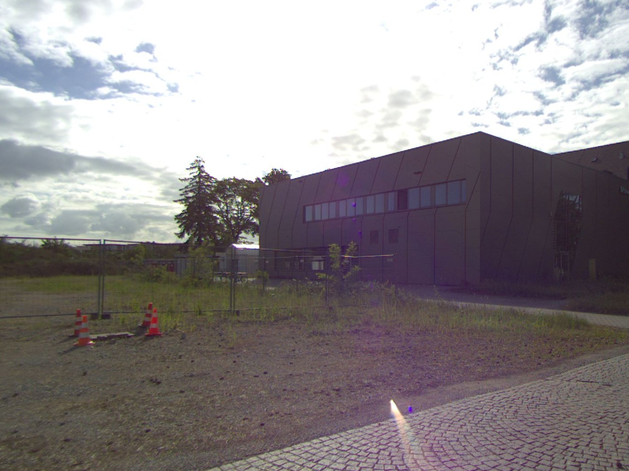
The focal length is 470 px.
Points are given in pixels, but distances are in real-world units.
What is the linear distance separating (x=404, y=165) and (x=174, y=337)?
29403 millimetres

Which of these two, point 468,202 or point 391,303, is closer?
point 391,303

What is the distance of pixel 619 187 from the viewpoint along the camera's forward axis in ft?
144

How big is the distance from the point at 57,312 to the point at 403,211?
87.4 ft

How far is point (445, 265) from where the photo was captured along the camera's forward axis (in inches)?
1275

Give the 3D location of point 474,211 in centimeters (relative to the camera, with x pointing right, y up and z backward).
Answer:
(1066, 158, -3065)

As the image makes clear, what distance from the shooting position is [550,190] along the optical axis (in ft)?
118

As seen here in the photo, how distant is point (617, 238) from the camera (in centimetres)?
4337

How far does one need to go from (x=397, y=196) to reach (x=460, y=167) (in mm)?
6641

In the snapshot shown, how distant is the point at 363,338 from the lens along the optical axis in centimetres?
938

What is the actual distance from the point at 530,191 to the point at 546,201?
2.30m

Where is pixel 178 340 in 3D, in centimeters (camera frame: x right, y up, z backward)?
(-247, -186, -897)

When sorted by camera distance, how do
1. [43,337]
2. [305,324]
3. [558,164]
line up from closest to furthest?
[43,337] < [305,324] < [558,164]

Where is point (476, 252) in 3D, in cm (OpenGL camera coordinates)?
(1071, -108, -3039)

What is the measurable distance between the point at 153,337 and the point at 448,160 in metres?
27.6

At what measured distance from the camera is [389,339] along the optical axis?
915 centimetres

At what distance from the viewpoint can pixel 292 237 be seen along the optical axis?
161ft

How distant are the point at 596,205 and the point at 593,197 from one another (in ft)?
2.92

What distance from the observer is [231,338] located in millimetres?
8992

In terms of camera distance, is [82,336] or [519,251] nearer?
[82,336]

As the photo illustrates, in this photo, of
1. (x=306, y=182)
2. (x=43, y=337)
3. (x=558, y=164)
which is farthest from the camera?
(x=306, y=182)

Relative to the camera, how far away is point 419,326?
11.1 metres
